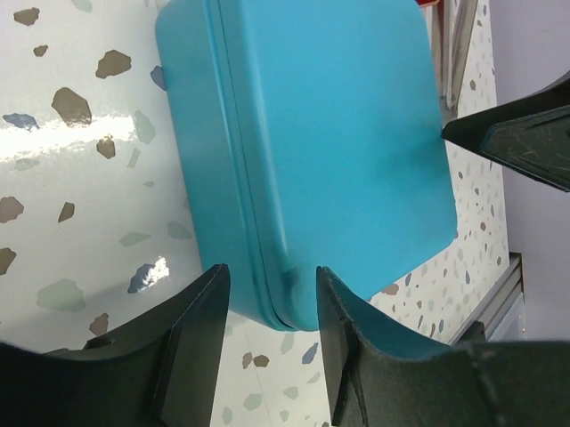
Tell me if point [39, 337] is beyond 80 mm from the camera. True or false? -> True
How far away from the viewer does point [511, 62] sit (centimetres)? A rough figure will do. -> About 52 cm from the camera.
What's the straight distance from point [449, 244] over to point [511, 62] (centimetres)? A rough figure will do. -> It comes to 42 cm.
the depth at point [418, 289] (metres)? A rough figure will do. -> Point [418, 289] sits about 0.38 m away.
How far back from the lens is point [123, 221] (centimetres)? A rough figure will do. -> I'd estimate 18 cm.
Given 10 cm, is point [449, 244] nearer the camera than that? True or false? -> False
